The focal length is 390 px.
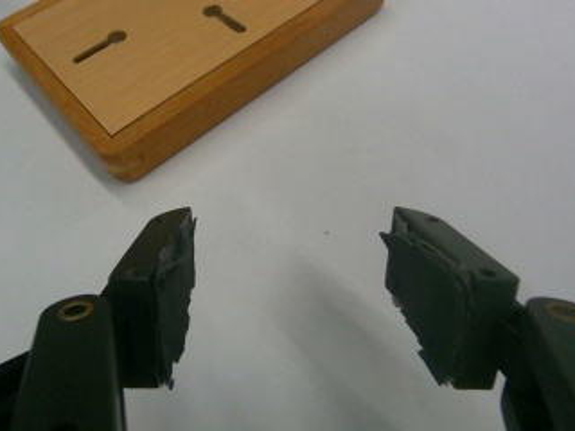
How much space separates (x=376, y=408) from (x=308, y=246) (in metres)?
0.058

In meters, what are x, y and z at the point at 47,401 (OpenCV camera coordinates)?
(-0.030, 0.023, 0.046)

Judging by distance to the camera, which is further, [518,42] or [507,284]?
[518,42]

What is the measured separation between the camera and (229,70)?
164 mm

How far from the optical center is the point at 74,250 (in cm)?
14.9

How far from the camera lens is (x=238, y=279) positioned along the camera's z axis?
5.62 inches

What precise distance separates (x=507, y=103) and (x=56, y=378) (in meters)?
0.197

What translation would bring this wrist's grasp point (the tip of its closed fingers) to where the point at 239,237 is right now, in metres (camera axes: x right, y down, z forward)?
(-0.019, 0.002, 0.038)

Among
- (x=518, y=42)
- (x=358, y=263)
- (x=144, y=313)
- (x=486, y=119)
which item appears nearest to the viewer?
(x=144, y=313)

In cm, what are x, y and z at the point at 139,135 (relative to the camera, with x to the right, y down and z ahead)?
(-5.8, -3.1, 14.8)

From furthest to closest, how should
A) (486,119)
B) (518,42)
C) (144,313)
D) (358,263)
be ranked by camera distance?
1. (518,42)
2. (486,119)
3. (358,263)
4. (144,313)

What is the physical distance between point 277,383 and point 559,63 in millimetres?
193

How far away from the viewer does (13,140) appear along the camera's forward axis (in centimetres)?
17.7

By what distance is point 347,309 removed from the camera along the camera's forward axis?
137 mm

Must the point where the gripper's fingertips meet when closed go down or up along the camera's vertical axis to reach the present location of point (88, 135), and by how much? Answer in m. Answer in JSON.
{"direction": "up", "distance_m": 0.038}

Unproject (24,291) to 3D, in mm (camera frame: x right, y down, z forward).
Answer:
(-100, 29, 141)

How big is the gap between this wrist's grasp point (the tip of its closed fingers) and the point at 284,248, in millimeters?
36

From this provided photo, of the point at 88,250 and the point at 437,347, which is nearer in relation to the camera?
the point at 437,347

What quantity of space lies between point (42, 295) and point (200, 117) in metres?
0.094

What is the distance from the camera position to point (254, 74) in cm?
17.2

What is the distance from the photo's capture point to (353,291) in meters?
0.140

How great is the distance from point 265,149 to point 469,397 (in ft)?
0.384

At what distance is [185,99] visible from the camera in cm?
15.6

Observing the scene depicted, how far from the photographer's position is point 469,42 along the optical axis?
7.93 inches

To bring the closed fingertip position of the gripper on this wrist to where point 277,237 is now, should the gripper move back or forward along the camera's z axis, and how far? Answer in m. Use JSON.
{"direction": "forward", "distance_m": 0.038}

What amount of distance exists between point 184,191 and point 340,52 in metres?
0.108

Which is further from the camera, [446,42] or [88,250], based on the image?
[446,42]
